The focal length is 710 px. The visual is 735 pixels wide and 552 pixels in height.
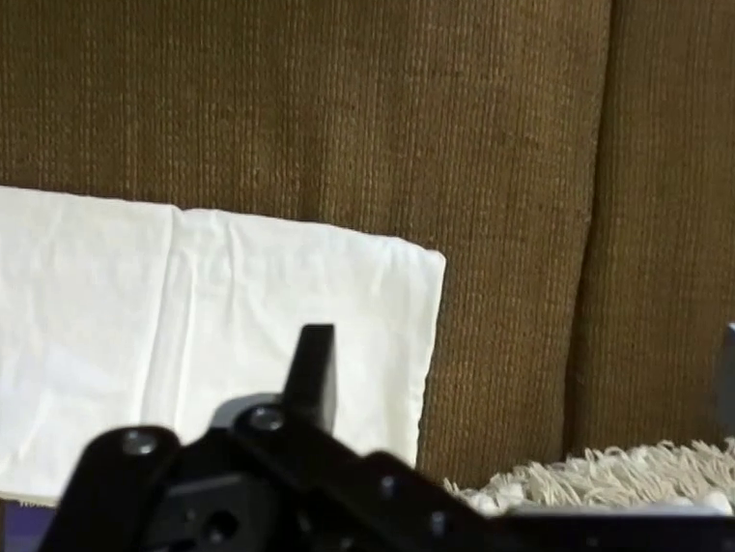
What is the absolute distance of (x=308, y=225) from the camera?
418 mm

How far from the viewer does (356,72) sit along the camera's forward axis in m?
0.420

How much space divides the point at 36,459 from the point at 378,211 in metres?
0.248

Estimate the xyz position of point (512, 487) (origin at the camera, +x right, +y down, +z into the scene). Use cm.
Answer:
(8.1, 11.8, 39.1)

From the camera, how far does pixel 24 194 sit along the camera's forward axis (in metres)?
0.427

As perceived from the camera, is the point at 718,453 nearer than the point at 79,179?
Yes

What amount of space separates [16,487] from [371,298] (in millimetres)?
235

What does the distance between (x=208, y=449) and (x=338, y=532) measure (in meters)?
0.034

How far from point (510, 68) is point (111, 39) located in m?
0.236

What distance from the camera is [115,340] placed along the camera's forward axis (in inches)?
16.67

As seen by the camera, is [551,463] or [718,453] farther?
[551,463]

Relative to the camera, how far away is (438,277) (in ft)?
1.321

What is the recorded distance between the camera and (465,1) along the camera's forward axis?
41.9 cm

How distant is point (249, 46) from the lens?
0.420m

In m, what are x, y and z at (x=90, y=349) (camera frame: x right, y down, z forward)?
(-0.163, 0.043, 0.424)

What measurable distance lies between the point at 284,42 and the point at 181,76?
64 mm

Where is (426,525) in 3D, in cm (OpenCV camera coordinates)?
(0.7, 3.0, 8.5)

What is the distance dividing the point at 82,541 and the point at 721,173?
43.0 cm

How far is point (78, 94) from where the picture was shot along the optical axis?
1.396ft

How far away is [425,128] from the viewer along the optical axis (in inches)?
16.66
